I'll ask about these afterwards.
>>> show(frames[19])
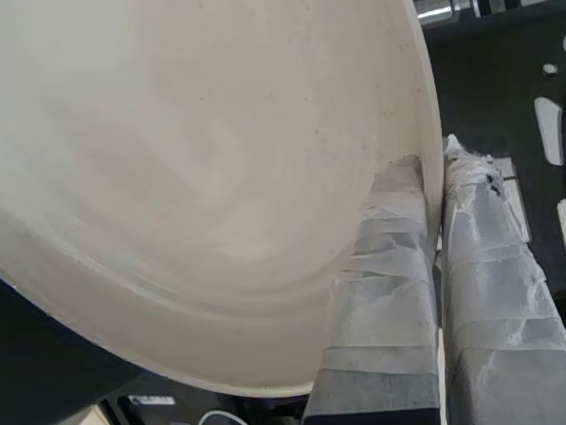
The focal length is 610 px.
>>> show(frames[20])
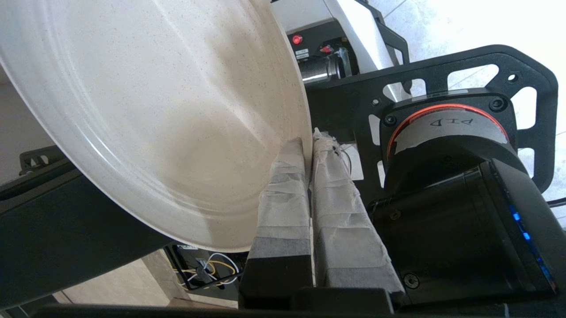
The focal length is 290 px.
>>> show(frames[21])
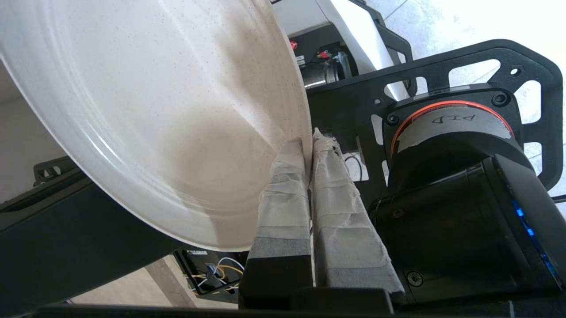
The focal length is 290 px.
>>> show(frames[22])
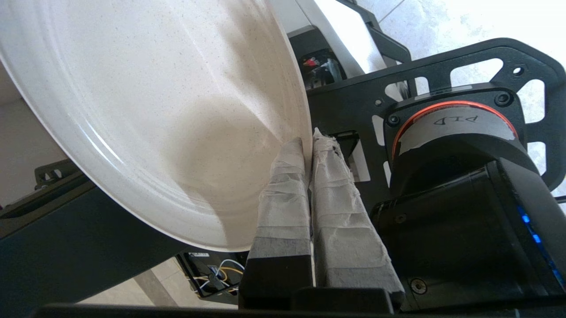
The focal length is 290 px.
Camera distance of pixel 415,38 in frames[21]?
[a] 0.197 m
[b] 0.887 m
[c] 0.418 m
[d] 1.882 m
[b]

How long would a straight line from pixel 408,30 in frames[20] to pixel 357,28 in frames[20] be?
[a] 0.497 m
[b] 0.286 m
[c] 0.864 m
[b]

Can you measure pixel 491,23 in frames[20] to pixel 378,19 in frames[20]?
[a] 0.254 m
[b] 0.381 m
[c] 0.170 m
[b]

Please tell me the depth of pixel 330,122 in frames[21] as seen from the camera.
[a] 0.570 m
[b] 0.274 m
[b]

